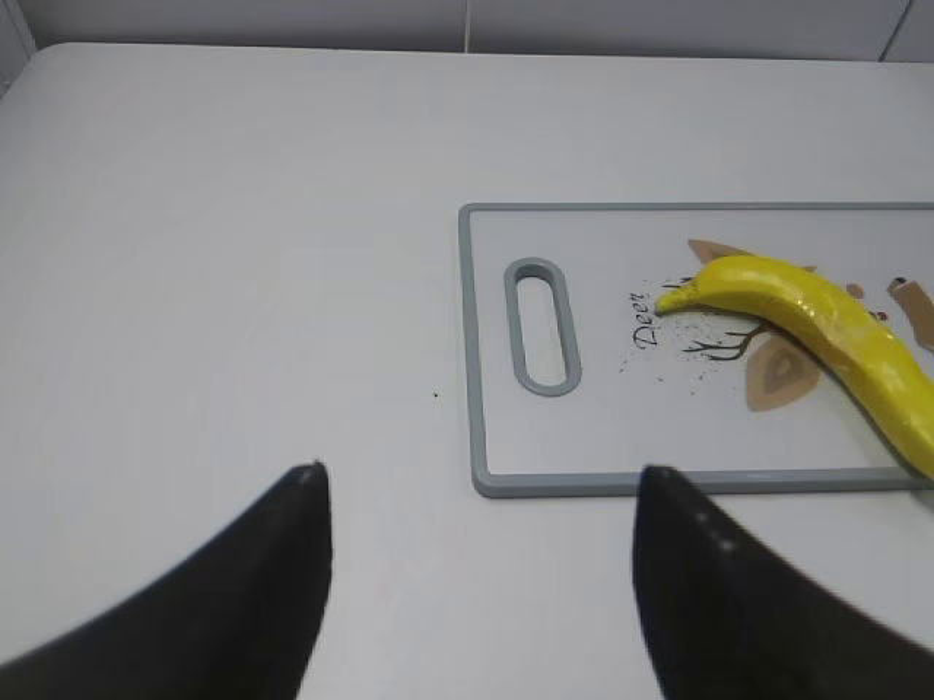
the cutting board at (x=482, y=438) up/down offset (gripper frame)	120 millimetres down.
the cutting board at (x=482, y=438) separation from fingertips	272 millimetres.
